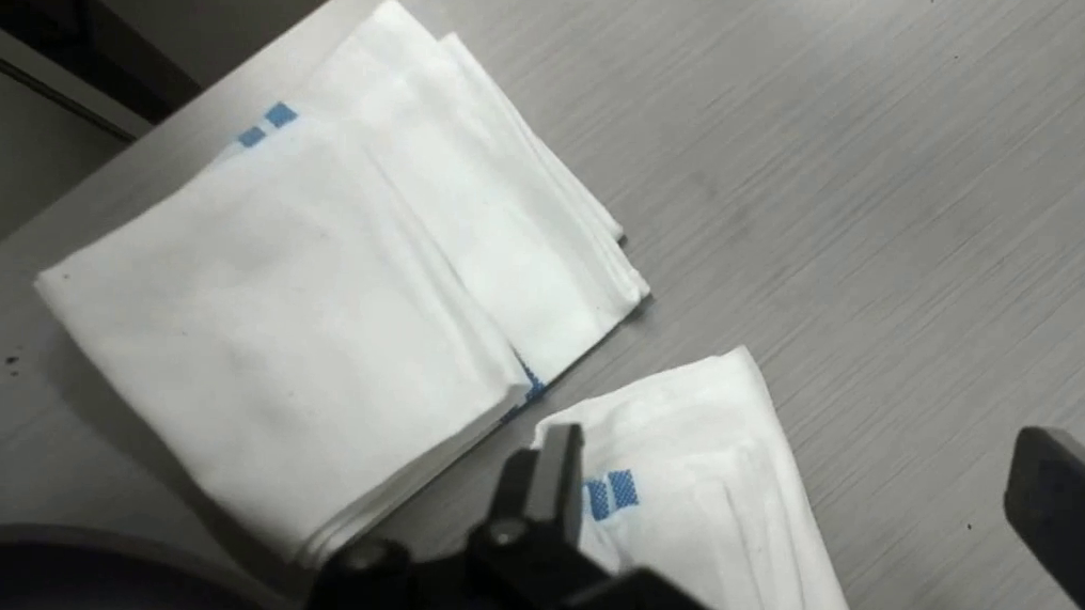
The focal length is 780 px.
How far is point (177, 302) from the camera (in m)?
0.303
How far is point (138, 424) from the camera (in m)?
0.322
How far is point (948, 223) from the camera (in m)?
0.354
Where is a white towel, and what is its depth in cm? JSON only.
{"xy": [272, 314], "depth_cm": 31.1}
